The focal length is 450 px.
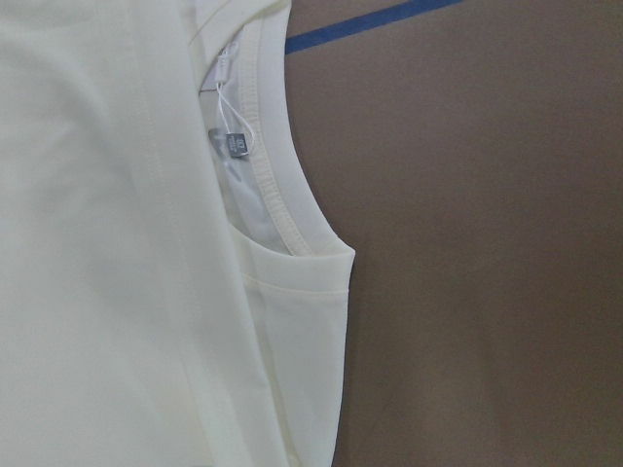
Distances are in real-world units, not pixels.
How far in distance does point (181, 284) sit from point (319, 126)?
0.125m

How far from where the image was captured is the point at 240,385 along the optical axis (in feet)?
0.858

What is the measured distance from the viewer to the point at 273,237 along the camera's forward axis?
267 mm

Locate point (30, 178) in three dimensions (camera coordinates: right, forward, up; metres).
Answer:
(-0.180, 0.287, 0.034)

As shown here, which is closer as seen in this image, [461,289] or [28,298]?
[461,289]

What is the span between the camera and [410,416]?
250 millimetres

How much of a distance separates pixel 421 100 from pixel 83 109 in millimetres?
211

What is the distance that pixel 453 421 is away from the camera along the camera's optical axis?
24.7 centimetres

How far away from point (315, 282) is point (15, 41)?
10.18 inches

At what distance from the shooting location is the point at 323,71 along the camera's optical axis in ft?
0.900

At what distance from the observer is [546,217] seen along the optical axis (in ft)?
0.824

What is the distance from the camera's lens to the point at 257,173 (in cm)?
27.1

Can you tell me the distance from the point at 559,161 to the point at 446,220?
0.071m

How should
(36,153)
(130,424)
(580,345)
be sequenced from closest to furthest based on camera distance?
(580,345) < (130,424) < (36,153)

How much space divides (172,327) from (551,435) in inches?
8.62

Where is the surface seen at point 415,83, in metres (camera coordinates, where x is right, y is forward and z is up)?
(0.061, 0.267, 0.088)

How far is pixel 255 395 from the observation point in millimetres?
260

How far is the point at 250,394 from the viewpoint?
0.854 feet

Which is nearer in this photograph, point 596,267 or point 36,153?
point 596,267

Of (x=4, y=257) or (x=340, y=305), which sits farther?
(x=4, y=257)

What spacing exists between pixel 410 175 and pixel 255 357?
0.139m

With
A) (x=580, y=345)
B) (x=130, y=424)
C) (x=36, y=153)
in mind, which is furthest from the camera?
(x=36, y=153)

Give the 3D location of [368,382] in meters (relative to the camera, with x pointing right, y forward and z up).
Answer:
(0.031, 0.254, -0.085)
